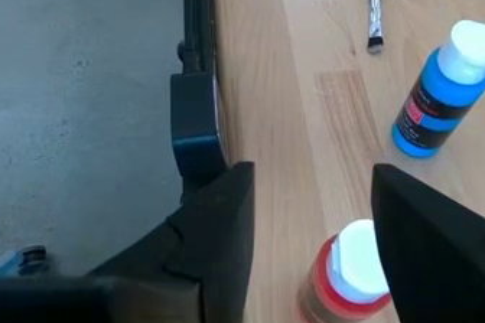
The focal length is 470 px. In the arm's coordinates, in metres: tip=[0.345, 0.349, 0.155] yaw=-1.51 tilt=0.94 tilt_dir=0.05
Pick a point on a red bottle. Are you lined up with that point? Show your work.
Red bottle: pixel (348, 274)
Where the gripper would land if lowered straight down: (291, 311)
Error right in the image: about 0.016 m
Error up in the image: about -0.004 m
Image right, in the arm's axes = (cos(yaw), sin(yaw)) = (cos(-1.51), sin(-1.51)) = (0.061, -0.998)
Image up, in the arm's axes = (-sin(yaw), cos(yaw)) = (0.998, 0.061)
Move = error right * image right + error up * image up = 0.016 * (0.061, -0.998) + (-0.004) * (0.998, 0.061) = (-0.003, -0.016) m
Goal = tip + move = (0.345, 0.349) + (-0.003, -0.016) = (0.342, 0.333) m
Distance to move = sqrt((-0.003)^2 + (-0.016)^2) = 0.016 m
Lined up (within 0.02 m)? 0.016 < 0.02, so yes
